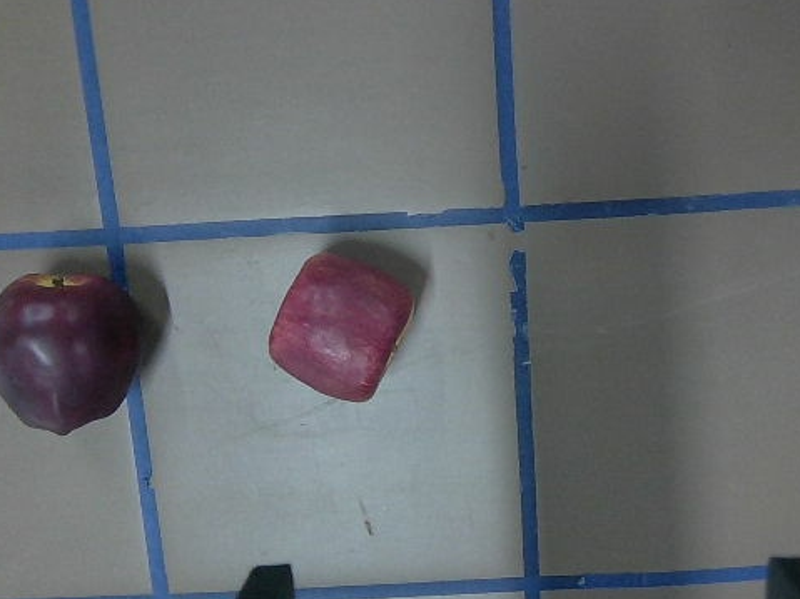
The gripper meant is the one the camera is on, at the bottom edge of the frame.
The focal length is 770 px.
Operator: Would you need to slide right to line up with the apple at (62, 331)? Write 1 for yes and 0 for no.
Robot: 0
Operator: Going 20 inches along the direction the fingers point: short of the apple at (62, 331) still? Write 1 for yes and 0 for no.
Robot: 0
